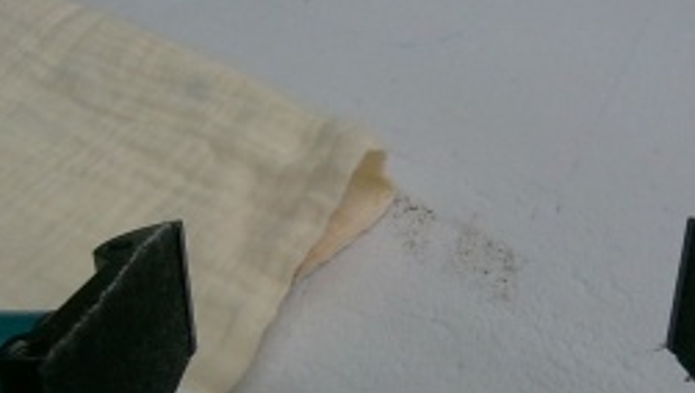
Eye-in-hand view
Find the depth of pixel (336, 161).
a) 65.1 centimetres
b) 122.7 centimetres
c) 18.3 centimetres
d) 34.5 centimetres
c
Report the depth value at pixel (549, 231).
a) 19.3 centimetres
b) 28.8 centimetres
a
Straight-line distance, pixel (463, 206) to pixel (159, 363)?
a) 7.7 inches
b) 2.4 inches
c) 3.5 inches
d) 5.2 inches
d
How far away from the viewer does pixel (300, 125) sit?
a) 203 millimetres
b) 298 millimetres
a
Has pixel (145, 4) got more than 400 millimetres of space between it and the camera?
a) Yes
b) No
b
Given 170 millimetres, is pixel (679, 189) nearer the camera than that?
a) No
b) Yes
a
